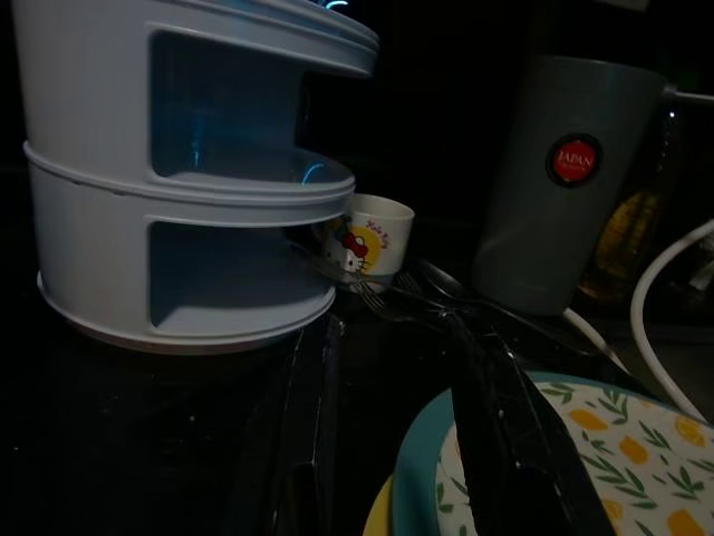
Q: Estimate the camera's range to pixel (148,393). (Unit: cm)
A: Approximately 26.2 centimeters
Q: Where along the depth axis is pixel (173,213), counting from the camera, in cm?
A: Approximately 25.4 centimeters
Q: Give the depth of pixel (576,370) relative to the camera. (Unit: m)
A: Approximately 0.380 meters
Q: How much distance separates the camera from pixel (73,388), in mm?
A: Approximately 253 millimeters
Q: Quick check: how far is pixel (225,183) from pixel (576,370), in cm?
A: Approximately 31.7 centimeters
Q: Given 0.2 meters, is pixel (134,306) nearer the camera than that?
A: No
